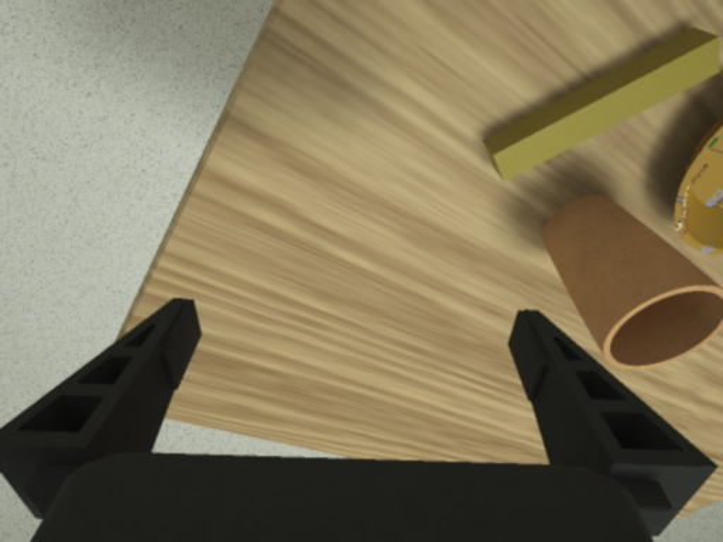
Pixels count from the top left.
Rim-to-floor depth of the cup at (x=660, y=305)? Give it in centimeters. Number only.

7.9

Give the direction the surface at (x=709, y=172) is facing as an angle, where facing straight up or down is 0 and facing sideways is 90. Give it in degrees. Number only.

0

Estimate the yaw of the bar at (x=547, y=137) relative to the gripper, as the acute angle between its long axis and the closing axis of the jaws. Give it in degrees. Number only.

31

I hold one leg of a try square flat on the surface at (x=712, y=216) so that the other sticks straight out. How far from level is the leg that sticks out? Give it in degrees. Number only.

44

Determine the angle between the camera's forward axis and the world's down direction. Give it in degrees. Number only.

41

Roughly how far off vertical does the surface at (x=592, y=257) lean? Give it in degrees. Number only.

4

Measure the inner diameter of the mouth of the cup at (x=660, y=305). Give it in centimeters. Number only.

5.1

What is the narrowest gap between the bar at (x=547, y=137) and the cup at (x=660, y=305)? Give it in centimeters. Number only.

4.4

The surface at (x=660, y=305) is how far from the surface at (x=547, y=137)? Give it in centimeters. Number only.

10.9

